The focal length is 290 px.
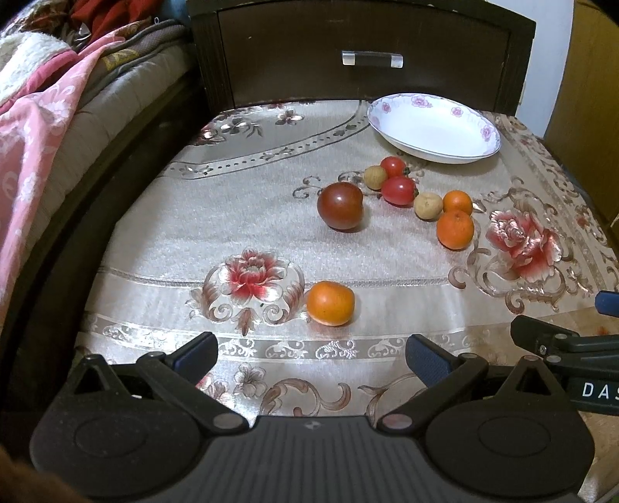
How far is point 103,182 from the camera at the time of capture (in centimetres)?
23.0

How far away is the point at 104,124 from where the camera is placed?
21.0cm

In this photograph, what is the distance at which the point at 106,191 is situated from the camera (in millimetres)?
232

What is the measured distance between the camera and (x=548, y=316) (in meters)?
0.184

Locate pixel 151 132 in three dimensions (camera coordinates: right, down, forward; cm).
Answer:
(-21.0, -18.0, 30.8)

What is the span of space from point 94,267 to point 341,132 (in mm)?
337

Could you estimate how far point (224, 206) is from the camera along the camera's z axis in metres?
0.282

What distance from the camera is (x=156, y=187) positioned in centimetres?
28.9

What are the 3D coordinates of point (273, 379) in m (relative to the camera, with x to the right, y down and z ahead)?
(-0.025, 0.074, 0.181)

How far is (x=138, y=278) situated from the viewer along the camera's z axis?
0.226 meters

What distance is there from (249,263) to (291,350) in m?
0.085

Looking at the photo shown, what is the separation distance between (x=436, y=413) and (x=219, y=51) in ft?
1.607

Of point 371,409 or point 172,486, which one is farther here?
point 371,409

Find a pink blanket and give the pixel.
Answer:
(34, 128)

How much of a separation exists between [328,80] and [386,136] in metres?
0.174

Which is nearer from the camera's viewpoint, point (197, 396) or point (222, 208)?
point (197, 396)

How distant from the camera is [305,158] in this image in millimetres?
325
